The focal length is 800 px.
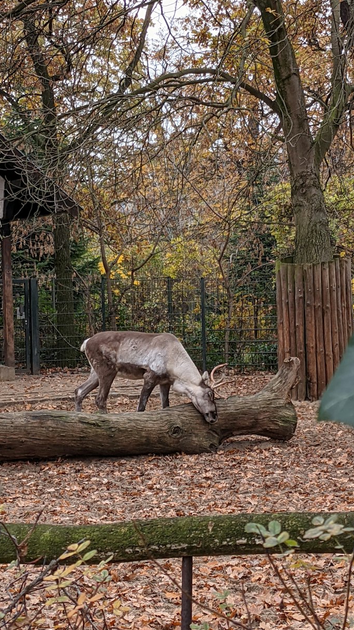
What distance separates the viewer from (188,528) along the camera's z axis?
269 cm

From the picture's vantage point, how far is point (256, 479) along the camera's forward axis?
7842 millimetres

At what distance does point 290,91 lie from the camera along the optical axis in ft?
40.8

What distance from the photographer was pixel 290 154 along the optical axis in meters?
12.7

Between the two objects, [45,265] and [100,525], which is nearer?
[100,525]

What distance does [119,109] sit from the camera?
10423mm

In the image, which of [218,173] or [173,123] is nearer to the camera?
[173,123]

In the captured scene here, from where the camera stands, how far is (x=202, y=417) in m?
9.26

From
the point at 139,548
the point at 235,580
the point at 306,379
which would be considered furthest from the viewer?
the point at 306,379

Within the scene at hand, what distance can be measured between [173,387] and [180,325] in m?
9.47

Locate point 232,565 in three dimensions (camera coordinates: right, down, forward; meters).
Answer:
(0.38, 1.71, 5.50)

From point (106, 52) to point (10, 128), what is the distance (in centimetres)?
495

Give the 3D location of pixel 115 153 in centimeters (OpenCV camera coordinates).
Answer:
(-76, -196, 981)

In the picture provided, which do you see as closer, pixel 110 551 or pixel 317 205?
pixel 110 551

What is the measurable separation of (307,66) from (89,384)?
32.6ft

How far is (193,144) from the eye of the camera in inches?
432

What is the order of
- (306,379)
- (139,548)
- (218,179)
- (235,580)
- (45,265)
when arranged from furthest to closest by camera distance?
(45,265)
(218,179)
(306,379)
(235,580)
(139,548)

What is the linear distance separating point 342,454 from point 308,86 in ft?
27.9

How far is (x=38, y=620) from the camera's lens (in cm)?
233

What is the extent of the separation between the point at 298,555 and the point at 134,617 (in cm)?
152

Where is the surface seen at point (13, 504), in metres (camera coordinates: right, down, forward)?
(-1.45, 1.68, 7.06)

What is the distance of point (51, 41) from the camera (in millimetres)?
10286

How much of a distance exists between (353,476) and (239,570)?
2831 mm
